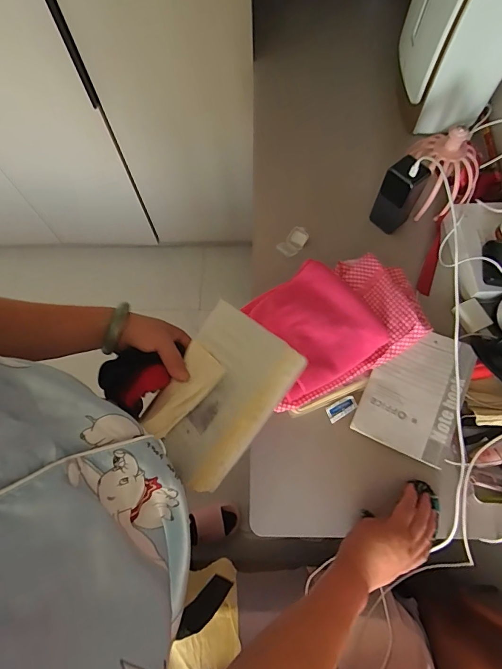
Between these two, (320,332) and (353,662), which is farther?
(353,662)

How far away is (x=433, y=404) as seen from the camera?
567 mm

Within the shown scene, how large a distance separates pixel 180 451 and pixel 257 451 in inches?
6.74

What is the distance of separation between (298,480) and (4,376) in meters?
0.44

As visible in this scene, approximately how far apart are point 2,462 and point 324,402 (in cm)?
45.7

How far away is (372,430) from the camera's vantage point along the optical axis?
56.9 centimetres

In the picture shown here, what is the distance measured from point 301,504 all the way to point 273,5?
1.19 meters

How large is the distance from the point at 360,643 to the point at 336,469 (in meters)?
0.38

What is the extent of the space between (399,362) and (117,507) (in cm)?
46.8

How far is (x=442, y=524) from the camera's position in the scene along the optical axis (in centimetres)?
53.0

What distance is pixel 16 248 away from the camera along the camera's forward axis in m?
1.73

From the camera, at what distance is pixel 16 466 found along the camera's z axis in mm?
220

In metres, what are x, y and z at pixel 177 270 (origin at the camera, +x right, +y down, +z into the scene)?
(-0.335, -0.288, 1.710)

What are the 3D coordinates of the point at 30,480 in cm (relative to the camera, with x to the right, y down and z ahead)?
(-13.0, 8.5, 22.2)

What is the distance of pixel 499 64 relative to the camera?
64.7 centimetres

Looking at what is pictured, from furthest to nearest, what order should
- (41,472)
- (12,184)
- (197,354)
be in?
1. (12,184)
2. (197,354)
3. (41,472)

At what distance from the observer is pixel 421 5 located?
678 mm

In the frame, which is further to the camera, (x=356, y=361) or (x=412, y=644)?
(x=412, y=644)

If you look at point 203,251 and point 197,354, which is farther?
point 203,251

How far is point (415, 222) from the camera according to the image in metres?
0.71

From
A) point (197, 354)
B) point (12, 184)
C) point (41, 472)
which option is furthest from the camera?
point (12, 184)

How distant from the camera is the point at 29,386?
274 mm

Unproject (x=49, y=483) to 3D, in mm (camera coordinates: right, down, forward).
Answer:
(-122, 90, 228)
